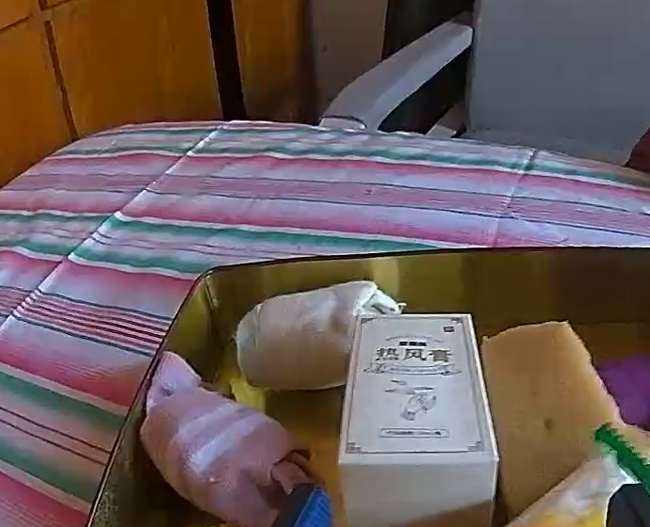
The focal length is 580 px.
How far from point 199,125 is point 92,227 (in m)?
0.219

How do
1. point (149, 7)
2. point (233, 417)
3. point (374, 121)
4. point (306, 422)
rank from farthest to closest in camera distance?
point (149, 7) → point (374, 121) → point (306, 422) → point (233, 417)

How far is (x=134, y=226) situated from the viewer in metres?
0.491

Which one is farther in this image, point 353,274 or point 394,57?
point 394,57

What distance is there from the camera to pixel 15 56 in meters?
0.777

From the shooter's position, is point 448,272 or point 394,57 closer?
point 448,272

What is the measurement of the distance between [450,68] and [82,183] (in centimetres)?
72.5

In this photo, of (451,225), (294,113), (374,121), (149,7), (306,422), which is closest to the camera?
(306,422)

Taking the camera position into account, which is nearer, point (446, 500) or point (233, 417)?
point (446, 500)

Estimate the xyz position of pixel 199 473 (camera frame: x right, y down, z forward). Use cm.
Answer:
(-5.2, 8.0, 21.7)

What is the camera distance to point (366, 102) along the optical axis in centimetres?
71.9

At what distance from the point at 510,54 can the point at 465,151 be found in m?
0.574

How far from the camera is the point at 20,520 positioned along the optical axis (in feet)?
0.867

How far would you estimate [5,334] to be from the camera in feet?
1.310

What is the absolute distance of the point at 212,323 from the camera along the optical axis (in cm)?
32.4

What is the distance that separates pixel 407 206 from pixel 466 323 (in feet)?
0.692

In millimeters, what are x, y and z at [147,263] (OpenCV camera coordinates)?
(-138, -2, 438)

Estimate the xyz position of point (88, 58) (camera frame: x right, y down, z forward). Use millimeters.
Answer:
(-421, -352, 906)

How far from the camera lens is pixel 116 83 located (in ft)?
3.211

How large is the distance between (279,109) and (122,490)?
50.51 inches

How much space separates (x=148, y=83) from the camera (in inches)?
41.15

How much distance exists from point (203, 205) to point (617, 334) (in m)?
0.348

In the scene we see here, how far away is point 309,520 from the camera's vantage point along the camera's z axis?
3.82 inches
